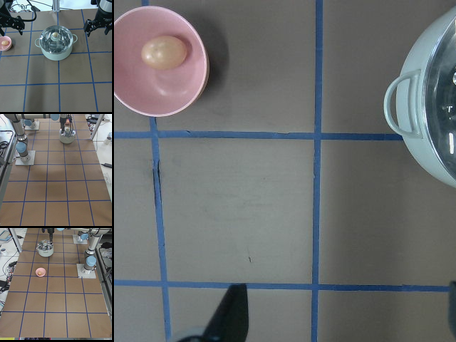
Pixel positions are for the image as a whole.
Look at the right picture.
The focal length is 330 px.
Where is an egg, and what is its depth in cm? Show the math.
Position in the image: (164, 51)
Edge pixels: (164, 36), (164, 70)
Apparent size = 70 − 36 = 34 px
Actual size ≈ 4.4 cm
Depth = focal length × actual size / apparent size = 330 × 4.4 / 34 = 42.7 cm
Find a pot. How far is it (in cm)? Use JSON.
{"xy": [409, 107], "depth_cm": 36.2}
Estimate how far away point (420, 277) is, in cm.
51.7
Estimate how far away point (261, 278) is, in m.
0.522
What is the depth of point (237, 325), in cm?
12.9
